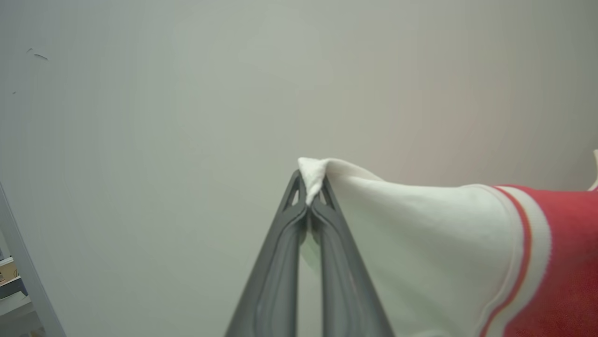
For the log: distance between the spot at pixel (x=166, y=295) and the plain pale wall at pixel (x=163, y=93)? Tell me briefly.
That's roughly 25.7 cm.
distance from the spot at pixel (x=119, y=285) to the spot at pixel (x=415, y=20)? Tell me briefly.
I get 55.2 cm.
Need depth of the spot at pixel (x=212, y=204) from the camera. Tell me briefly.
Approximately 28.0 cm.
